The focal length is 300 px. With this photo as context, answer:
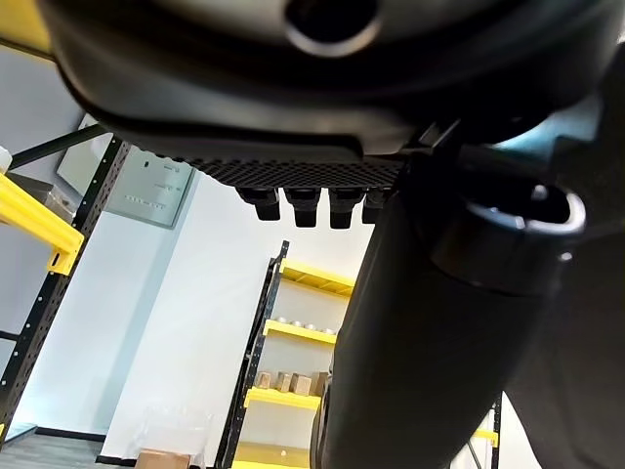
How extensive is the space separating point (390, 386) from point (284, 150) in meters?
0.062

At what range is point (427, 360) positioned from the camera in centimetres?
7.0

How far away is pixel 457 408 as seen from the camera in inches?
2.97

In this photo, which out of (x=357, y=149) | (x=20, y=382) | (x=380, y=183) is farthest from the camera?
(x=20, y=382)

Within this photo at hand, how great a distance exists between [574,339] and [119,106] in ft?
0.729

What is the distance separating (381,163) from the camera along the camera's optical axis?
6.8cm

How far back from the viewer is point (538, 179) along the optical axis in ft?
0.200

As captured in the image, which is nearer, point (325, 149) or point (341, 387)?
point (325, 149)

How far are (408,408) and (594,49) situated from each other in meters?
0.082

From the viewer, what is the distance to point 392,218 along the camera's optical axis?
2.67 inches

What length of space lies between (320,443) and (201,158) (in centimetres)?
9.7

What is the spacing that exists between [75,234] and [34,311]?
18.6 cm

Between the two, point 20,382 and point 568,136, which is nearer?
point 568,136

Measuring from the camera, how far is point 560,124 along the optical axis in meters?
0.073

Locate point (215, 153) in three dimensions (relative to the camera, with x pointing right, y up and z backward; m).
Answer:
(-0.025, 0.022, -0.067)

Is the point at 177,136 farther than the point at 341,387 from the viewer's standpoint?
No

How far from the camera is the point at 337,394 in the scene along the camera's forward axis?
0.090m

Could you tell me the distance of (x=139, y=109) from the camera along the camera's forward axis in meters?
0.054

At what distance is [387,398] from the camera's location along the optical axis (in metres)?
0.077

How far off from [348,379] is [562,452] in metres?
0.231

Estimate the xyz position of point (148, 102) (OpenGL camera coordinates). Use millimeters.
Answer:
(-31, 26, -53)

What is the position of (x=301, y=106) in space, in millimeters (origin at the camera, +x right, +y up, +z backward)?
(-4, 26, -53)

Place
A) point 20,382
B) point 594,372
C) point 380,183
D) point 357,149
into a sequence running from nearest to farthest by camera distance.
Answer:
point 357,149 < point 380,183 < point 594,372 < point 20,382
